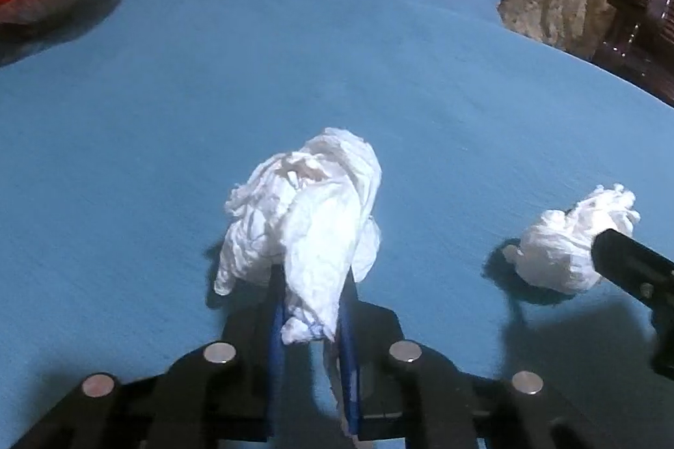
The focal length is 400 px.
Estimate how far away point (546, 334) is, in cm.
16.0
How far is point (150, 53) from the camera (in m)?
0.314
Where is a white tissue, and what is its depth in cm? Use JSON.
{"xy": [300, 213], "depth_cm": 10.6}
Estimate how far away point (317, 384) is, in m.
0.141
